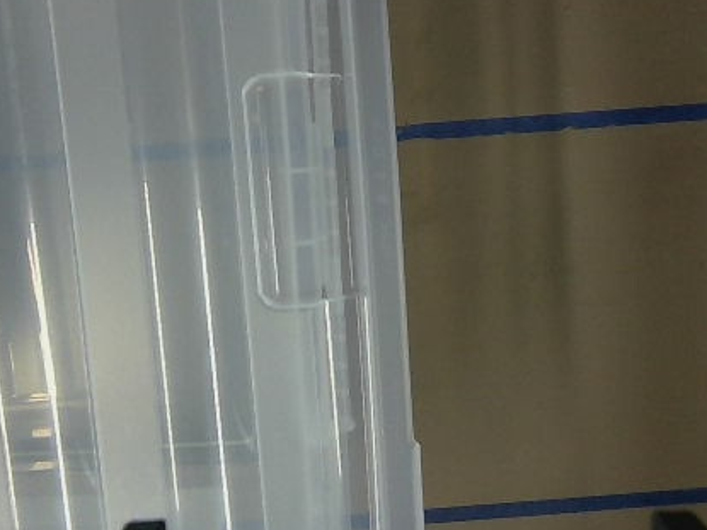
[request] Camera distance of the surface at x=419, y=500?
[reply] 0.297 m.
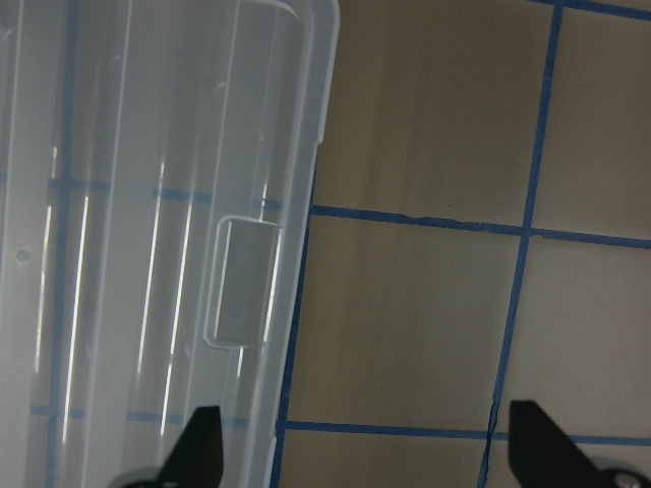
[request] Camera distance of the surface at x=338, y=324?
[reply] 0.510 m.
